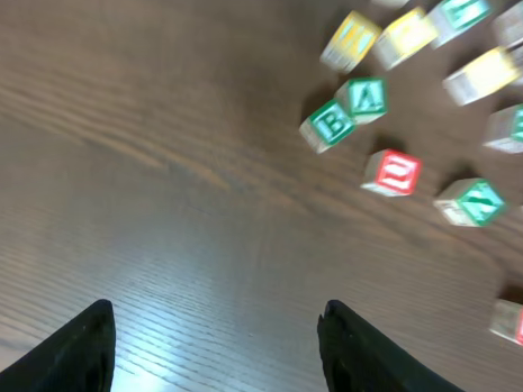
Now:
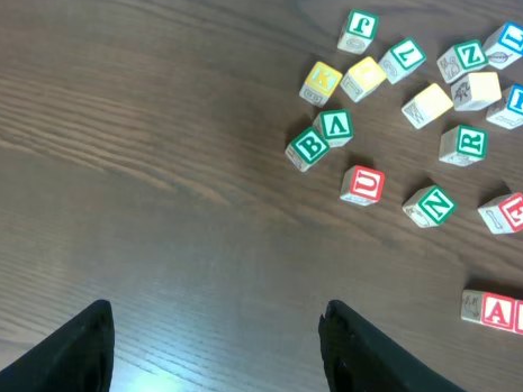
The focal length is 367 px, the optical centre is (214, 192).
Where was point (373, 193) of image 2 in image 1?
[405, 185]
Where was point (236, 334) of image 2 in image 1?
[231, 337]
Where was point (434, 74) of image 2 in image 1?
[492, 37]
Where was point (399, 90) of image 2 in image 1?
[446, 55]
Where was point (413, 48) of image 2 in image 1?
[471, 1]
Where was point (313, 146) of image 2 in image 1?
[335, 123]
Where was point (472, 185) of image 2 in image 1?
[522, 178]
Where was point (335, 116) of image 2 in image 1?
[366, 86]
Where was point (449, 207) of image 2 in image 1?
[496, 206]
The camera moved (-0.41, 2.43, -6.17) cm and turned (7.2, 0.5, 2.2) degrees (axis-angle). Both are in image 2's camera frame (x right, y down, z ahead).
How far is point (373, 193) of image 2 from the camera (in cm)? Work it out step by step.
Same point in image 1: (405, 185)
Lens distortion: small
Corrected for the turn = (405, 185) rotated by (-7.2, -0.5, -2.2) degrees = (402, 224)
Parallax in y = 224 - 193 = 31 px
Pixels from centre = 224 - 192 = 32 px
Depth = (focal length · move down - pixels from centre · move ahead) / parallax = (367 · 2.43 - 32 · (-6.17)) / 31 = (891.81 - (-197.44)) / 31 = 1089.25 / 31 = 35.1 cm
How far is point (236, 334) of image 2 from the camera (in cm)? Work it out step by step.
Same point in image 1: (231, 337)
Lens distortion: small
Corrected for the turn = (231, 337) rotated by (-7.2, -0.5, -2.2) degrees = (236, 393)
Parallax in y = 393 - 334 = 59 px
Pixels from centre = 393 - 192 = 201 px
Depth = (focal length · move down - pixels from centre · move ahead) / parallax = (367 · 2.43 - 201 · (-6.17)) / 59 = (891.81 - (-1240.17)) / 59 = 2131.98 / 59 = 36.1 cm
